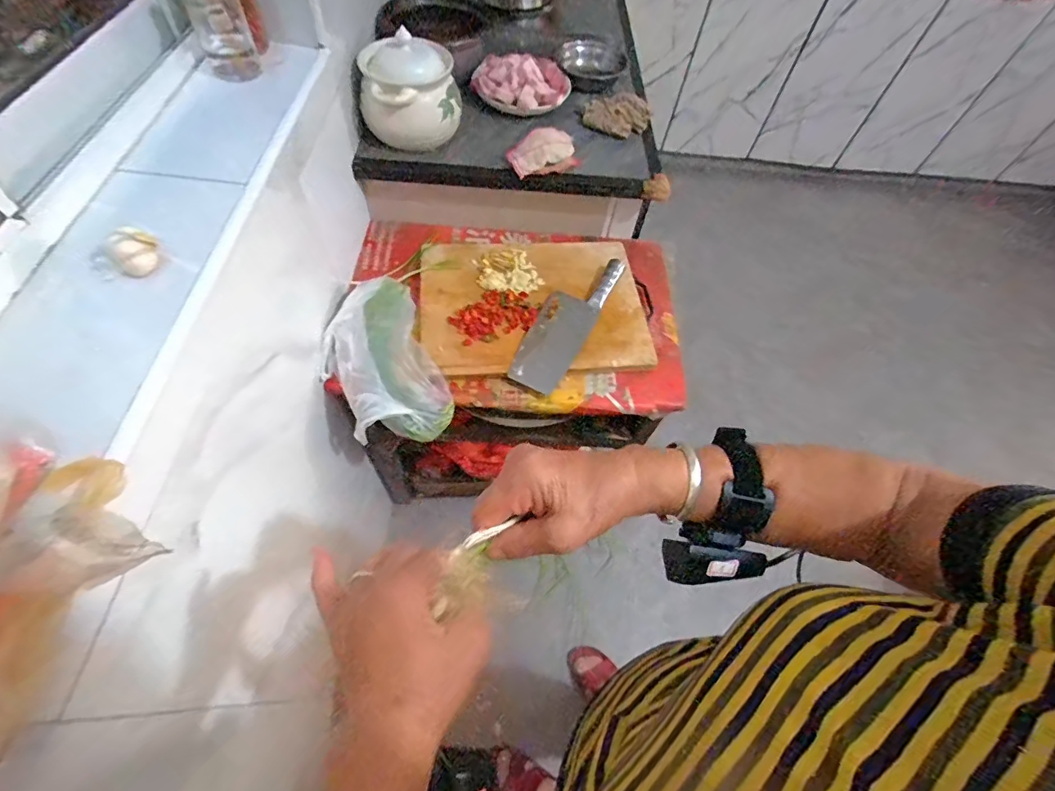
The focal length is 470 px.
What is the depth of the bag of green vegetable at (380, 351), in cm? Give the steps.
Edge pixels: (362, 282), (427, 442)
True span ~ 28.1 cm
Span in pixels = sqrt((427 - 362)**2 + (442 - 282)**2) = 173 px
Distance = focal length * true span / span in pixels = 470 * 28.1 / 173 = 76.3 cm
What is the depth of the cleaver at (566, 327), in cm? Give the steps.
Edge pixels: (613, 258), (536, 393)
True span ~ 27.2 cm
Span in pixels = sqrt((613 - 536)**2 + (393 - 258)**2) = 155 px
Distance = focal length * true span / span in pixels = 470 * 27.2 / 155 = 82.5 cm
